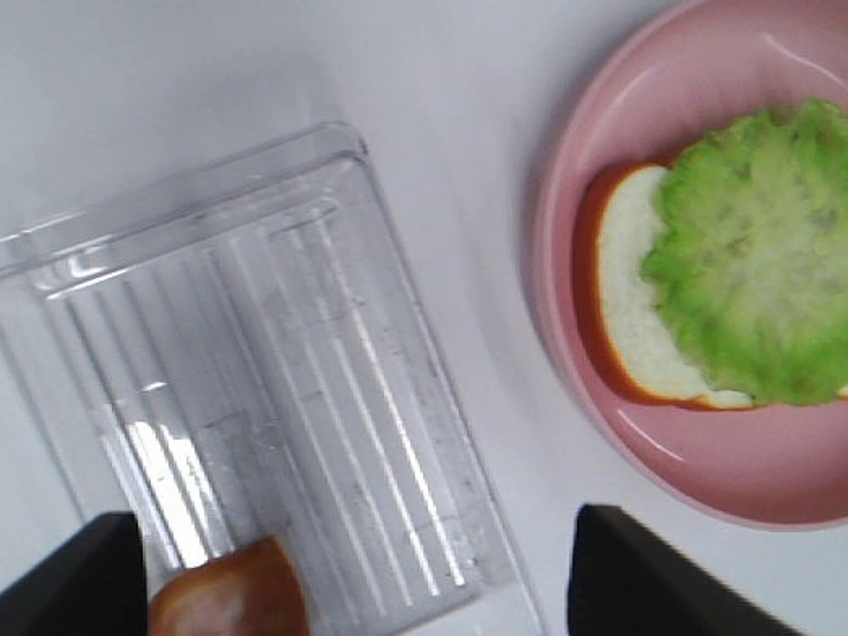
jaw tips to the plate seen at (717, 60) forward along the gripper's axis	9.4 in
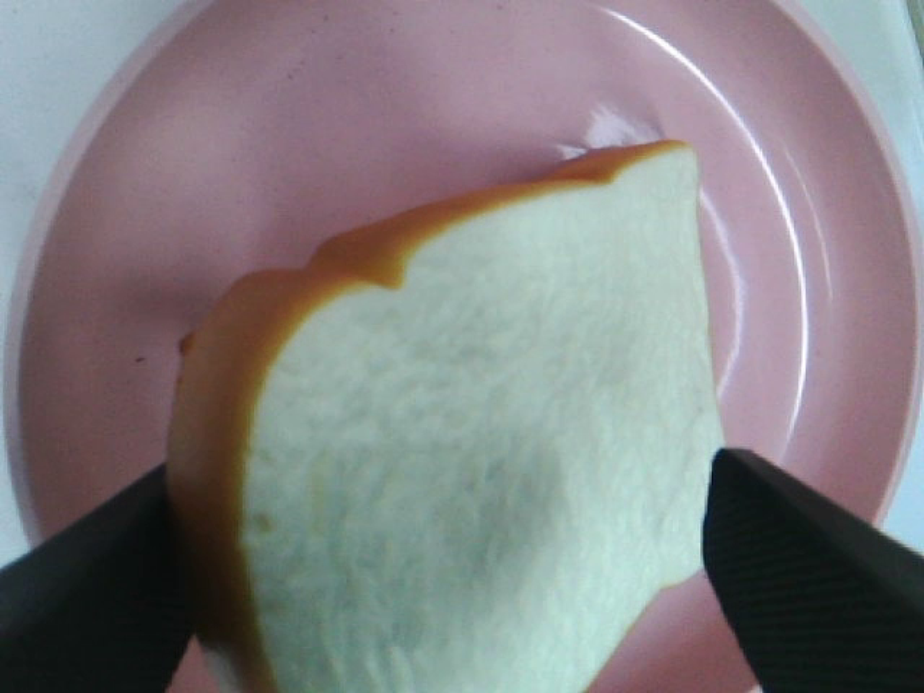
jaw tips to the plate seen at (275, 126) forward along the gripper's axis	2.4 in
